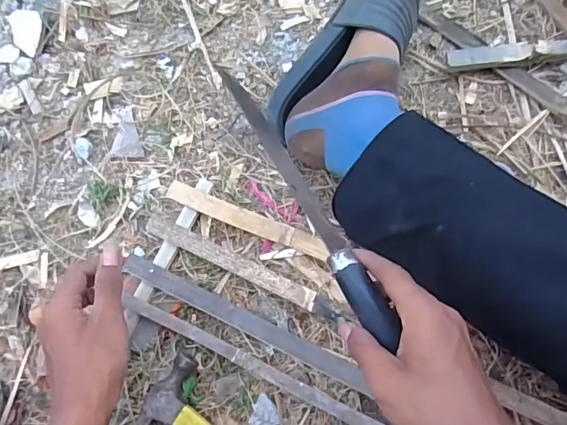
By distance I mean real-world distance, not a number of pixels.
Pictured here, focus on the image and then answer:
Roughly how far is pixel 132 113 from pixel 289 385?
0.378 metres

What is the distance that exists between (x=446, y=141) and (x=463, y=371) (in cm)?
23.4

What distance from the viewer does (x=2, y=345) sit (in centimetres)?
49.0

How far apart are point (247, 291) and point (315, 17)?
37.4cm

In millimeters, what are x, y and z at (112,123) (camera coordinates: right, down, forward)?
(-212, -109, 581)

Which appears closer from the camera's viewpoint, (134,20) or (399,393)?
(399,393)

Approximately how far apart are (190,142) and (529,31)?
0.448m

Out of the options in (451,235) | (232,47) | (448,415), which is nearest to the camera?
(448,415)

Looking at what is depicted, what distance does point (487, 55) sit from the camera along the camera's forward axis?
545mm

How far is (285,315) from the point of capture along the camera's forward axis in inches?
18.61

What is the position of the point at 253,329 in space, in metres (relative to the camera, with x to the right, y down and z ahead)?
(-0.030, 0.120, 0.456)

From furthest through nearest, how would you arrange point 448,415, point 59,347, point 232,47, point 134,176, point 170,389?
1. point 232,47
2. point 134,176
3. point 170,389
4. point 59,347
5. point 448,415

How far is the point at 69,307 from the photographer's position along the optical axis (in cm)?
35.8

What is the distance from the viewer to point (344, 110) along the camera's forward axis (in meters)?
0.471

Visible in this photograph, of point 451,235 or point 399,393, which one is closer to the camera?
point 399,393

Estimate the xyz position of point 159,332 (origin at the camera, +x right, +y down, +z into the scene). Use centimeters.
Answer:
(-12.7, 12.4, 46.5)

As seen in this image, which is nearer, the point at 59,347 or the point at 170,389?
the point at 59,347

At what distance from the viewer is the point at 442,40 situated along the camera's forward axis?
1.888 ft

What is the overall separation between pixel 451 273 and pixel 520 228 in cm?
6.8

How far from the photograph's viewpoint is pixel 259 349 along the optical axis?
0.461 metres

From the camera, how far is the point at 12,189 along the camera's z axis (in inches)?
21.97

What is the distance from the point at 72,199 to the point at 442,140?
41.9 centimetres

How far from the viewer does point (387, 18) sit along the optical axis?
0.481 m
